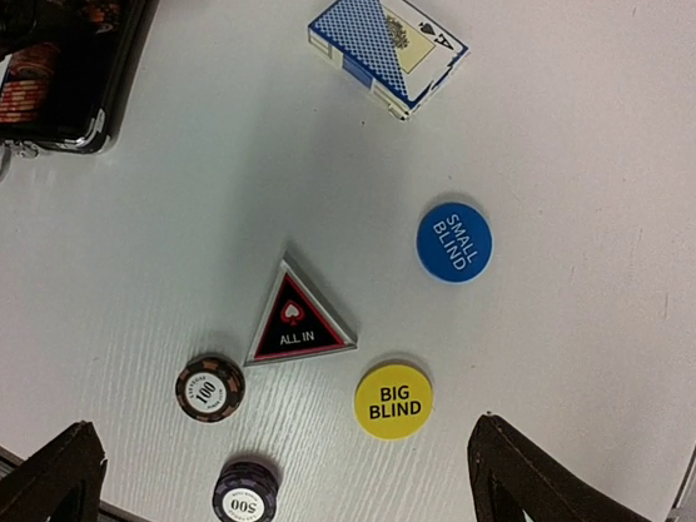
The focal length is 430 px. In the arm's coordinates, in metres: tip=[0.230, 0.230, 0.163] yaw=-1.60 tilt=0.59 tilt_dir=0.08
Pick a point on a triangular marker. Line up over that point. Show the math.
Triangular marker: at (299, 327)
Where the gripper would land: (305, 353)
Error right in the image ≈ -0.002 m
Error up in the image ≈ 0.017 m
Image right, in the arm's axes = (cos(yaw), sin(yaw)) = (cos(-1.60), sin(-1.60)) = (-0.029, -1.000)
Image up, in the arm's axes = (-sin(yaw), cos(yaw)) = (1.000, -0.029)
Move = error right × image right + error up × image up = -0.002 × (-0.029, -1.000) + 0.017 × (1.000, -0.029) = (0.017, 0.002) m
Target = tip + move = (0.230, 0.230) + (0.017, 0.002) = (0.247, 0.232) m
Distance to move = √(0.017² + 0.002²) = 0.017 m
Lined up already (within 0.02 m)? 0.017 < 0.02, so yes
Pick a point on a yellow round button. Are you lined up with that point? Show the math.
Yellow round button: at (393, 394)
Where the gripper would land: (305, 353)
Error right in the image ≈ 0.055 m
Error up in the image ≈ -0.028 m
Image right, in the arm's axes = (cos(yaw), sin(yaw)) = (cos(-1.60), sin(-1.60)) = (-0.029, -1.000)
Image up, in the arm's axes = (-sin(yaw), cos(yaw)) = (1.000, -0.029)
Move = error right × image right + error up × image up = 0.055 × (-0.029, -1.000) + (-0.028) × (1.000, -0.029) = (-0.030, -0.054) m
Target = tip + move = (0.230, 0.230) + (-0.030, -0.054) = (0.200, 0.176) m
Distance to move = √((-0.030)² + (-0.054)²) = 0.062 m
Lined up (within 0.02 m)? 0.062 ≥ 0.02, so no
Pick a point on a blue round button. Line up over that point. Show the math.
Blue round button: at (455, 239)
Where the gripper would land: (305, 353)
Error right in the image ≈ 0.096 m
Error up in the image ≈ 0.068 m
Image right, in the arm's axes = (cos(yaw), sin(yaw)) = (cos(-1.60), sin(-1.60)) = (-0.029, -1.000)
Image up, in the arm's axes = (-sin(yaw), cos(yaw)) = (1.000, -0.029)
Move = error right × image right + error up × image up = 0.096 × (-0.029, -1.000) + 0.068 × (1.000, -0.029) = (0.065, -0.098) m
Target = tip + move = (0.230, 0.230) + (0.065, -0.098) = (0.295, 0.132) m
Distance to move = √(0.065² + (-0.098)²) = 0.118 m
Lined up already (within 0.02 m)? 0.118 ≥ 0.02, so no
